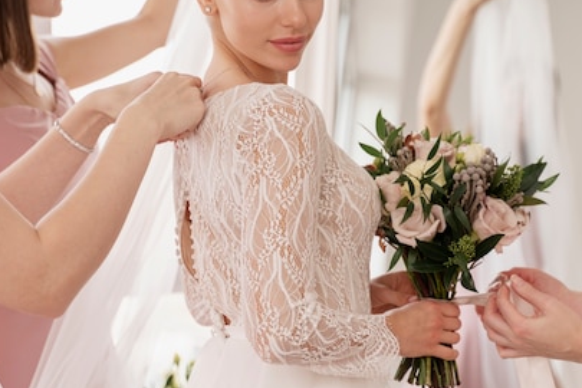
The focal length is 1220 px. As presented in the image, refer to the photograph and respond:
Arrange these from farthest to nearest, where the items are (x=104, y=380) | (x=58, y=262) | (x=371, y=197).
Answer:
(x=104, y=380)
(x=371, y=197)
(x=58, y=262)

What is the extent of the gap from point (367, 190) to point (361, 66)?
148 cm

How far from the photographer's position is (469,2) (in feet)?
11.5

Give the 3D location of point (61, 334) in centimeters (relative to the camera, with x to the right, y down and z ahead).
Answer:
(-53, 32, 283)

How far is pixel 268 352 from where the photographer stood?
78.9 inches

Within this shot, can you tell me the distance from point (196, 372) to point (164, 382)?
1.13 m

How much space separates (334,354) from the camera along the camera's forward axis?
2.04 meters

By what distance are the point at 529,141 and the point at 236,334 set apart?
59.8 inches

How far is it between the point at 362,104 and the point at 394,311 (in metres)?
1.47

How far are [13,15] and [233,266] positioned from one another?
1.28m

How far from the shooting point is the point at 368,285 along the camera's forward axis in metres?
2.28

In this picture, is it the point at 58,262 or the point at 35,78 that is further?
the point at 35,78

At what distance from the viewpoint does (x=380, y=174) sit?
2.25 meters

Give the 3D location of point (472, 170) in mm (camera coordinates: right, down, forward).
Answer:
(321, -42, 2162)

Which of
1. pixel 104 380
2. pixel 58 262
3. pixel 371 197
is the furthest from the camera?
pixel 104 380

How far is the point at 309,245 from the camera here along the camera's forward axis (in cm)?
198

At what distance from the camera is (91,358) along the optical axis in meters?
2.82

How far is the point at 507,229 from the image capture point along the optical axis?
2.18 metres

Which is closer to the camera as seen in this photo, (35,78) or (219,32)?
(219,32)

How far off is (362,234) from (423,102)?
1419 millimetres

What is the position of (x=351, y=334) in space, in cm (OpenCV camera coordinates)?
(10, 23, 204)

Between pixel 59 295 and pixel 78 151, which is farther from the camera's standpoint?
pixel 78 151

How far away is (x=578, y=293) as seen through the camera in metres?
2.54
